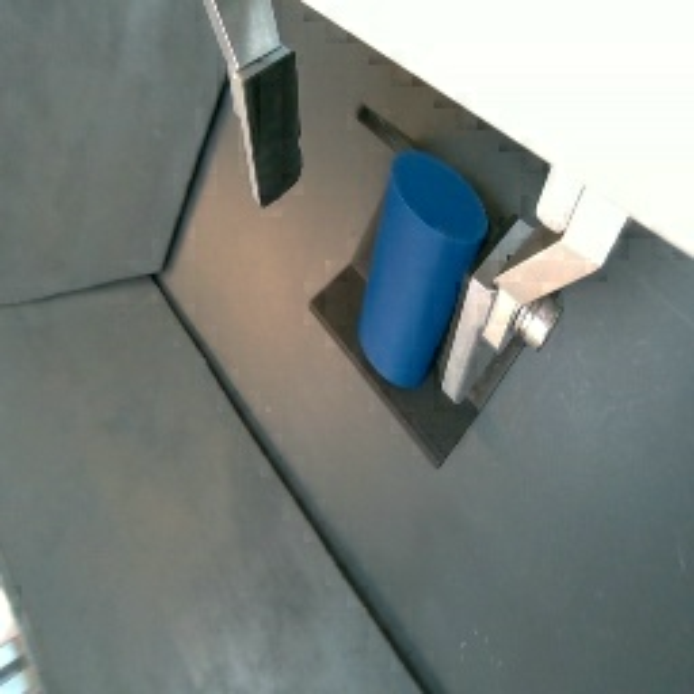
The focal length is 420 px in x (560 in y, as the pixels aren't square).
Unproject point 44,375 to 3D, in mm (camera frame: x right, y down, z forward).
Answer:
(-277, 20, 394)

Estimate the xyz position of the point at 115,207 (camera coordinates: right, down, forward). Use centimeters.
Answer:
(-21.0, -9.8, 39.3)

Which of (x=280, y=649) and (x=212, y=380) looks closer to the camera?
(x=280, y=649)

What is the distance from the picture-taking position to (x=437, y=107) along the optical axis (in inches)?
10.77

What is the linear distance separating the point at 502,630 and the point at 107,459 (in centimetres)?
33.0

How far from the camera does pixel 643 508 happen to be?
233 millimetres

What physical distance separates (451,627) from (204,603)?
0.185m

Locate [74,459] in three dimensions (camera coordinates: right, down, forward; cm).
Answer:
(-23.0, 7.4, 36.5)

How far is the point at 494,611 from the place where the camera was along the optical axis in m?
0.282

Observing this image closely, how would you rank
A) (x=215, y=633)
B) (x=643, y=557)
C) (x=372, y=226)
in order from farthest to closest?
(x=215, y=633), (x=372, y=226), (x=643, y=557)

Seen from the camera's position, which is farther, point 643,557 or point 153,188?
point 153,188

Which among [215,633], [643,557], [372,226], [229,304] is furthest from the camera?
[229,304]

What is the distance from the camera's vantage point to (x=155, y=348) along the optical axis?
0.404 meters

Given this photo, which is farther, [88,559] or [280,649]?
[88,559]

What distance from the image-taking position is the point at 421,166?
0.207 metres

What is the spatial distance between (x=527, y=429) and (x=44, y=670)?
36.7 centimetres

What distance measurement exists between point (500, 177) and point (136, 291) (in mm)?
349

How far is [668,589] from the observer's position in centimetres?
23.1

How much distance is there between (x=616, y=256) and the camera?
230 millimetres

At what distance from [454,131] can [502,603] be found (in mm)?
234

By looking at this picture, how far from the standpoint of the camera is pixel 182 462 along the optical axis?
0.363 meters

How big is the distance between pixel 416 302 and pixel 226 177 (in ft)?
0.752

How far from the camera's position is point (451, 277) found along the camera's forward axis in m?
0.204
